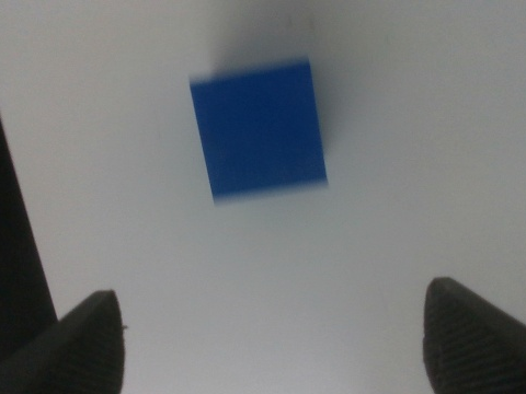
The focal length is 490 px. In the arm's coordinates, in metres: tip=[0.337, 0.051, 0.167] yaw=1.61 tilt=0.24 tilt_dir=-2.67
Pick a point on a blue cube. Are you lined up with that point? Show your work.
Blue cube: at (254, 105)
Where the gripper would land: (299, 207)
Gap right in the picture ≈ -0.015 m
Gap up in the picture ≈ 0.052 m
Picture right, in the arm's axes = (cos(yaw), sin(yaw)) = (cos(1.61), sin(1.61)) = (-0.039, 0.999)
Picture up, in the arm's axes = (-sin(yaw), cos(yaw)) = (-0.999, -0.039)
Move = gap right × picture right + gap up × picture up = -0.015 × (-0.039, 0.999) + 0.052 × (-0.999, -0.039) = (-0.051, -0.017) m
Goal = tip + move = (0.337, 0.051) + (-0.051, -0.017) = (0.286, 0.034) m
Length of the move = √((-0.051)² + (-0.017)²) = 0.054 m
Lined up (within 0.02 m)? 0.054 ≥ 0.02, so no
